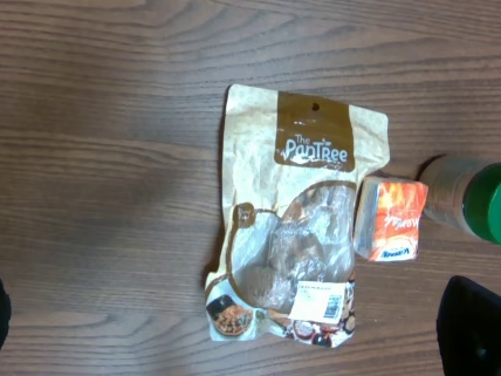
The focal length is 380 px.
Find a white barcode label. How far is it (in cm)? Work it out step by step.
Location: (318, 300)
Edge pixels: (315, 321), (319, 282)
Size in pixels = √((319 - 315)² + (321 - 282)²) = 39 px
Real size ≈ 3.6 cm
Distance = focal length · real size / size in pixels = 380 · 3.6 / 39 = 35.1 cm
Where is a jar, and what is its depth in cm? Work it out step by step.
Location: (495, 199)
Edge pixels: (483, 239), (498, 162)
Size in pixels = √((498 - 483)² + (239 - 162)²) = 78 px
Real size ≈ 6.3 cm
Distance = focal length · real size / size in pixels = 380 · 6.3 / 78 = 30.7 cm
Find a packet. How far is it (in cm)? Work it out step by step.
Location: (306, 142)
Edge pixels: (284, 336), (311, 96)
Size in pixels = √((311 - 284)² + (336 - 96)²) = 242 px
Real size ≈ 21.4 cm
Distance = focal length · real size / size in pixels = 380 · 21.4 / 242 = 33.6 cm
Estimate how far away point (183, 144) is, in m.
0.335
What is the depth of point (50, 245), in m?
0.334
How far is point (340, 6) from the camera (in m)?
0.335
